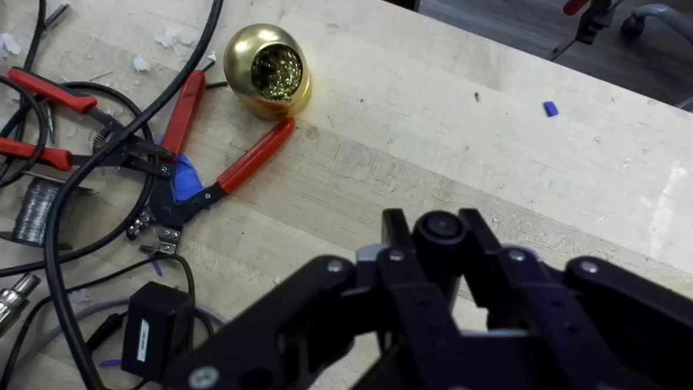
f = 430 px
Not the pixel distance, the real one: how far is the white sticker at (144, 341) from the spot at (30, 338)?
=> 128 mm
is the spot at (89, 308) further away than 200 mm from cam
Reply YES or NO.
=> YES
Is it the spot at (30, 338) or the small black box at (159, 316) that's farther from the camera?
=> the spot at (30, 338)
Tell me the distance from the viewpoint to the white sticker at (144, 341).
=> 332 mm
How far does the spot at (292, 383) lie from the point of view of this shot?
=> 94 mm
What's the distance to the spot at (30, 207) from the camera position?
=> 348 mm
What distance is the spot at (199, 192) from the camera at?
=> 379 mm
